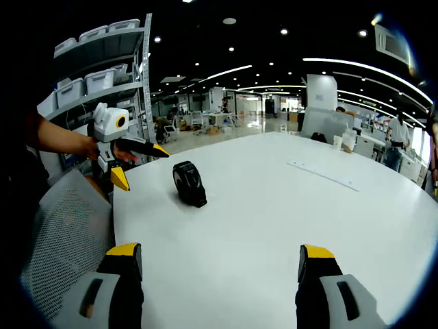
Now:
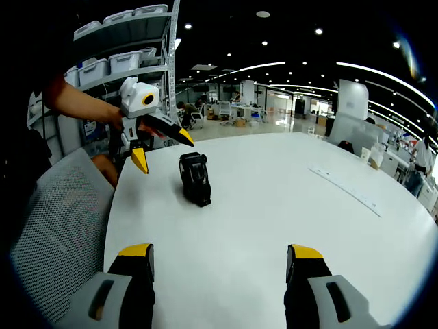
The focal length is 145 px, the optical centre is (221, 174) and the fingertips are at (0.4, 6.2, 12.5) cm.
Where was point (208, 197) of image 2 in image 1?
[204, 198]
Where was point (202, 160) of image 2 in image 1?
[193, 167]
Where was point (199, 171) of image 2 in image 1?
[194, 176]
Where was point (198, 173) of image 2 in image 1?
[193, 178]
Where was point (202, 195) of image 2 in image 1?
[198, 197]
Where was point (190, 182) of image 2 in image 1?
[186, 187]
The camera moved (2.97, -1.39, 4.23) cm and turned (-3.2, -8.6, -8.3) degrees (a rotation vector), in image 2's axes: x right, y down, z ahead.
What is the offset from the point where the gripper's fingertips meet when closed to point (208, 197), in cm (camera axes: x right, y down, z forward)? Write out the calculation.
Same point in image 1: (204, 198)
Lens distortion: small
With the camera's turn undone = (204, 198) rotated by (3.2, 8.6, 8.3) degrees = (223, 189)
Disparity in x = 223 - 208 = 15 px
Pixels from centre = 223 - 221 = 2 px
Depth = (focal length × move right - pixels from centre × move ahead) / disparity = (145 × 2.97 - 2 × 4.23) / 15 = (430.65 - 8.46) / 15 = 422.19 / 15 = 28.1 cm
Right of the camera = (x - centre x) × depth / focal length = (208 - 221) × 28.1 / 145 = -2.5 cm
Down from the camera = (y - centre y) × depth / focal length = (197 - 174) × 28.1 / 145 = 4.5 cm
Offset = (right, down, depth) - fingertips = (-2.5, 4.5, 28.1) - (0.4, 6.2, 12.5) = (-2.9, -1.7, 15.6) cm
Would closing now pinch that exact spot? no
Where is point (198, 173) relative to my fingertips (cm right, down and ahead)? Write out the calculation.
Same point in image 1: (193, 178)
Lens distortion: small
With the camera's turn undone = (193, 178) rotated by (3.2, 8.6, 8.3) degrees = (215, 167)
Disparity in x = 215 - 198 = 17 px
Pixels from centre = 215 - 221 = -6 px
Depth = (focal length × move right - pixels from centre × move ahead) / disparity = (145 × 2.97 - (-6) × 4.23) / 17 = (430.65 - (-25.38)) / 17 = 456.03 / 17 = 26.8 cm
Right of the camera = (x - centre x) × depth / focal length = (198 - 221) × 26.8 / 145 = -4.3 cm
Down from the camera = (y - centre y) × depth / focal length = (173 - 174) × 26.8 / 145 = -0.2 cm
Offset = (right, down, depth) - fingertips = (-4.3, -0.2, 26.8) - (0.4, 6.2, 12.5) = (-4.7, -6.4, 14.3) cm
Would closing now pinch that exact spot? no
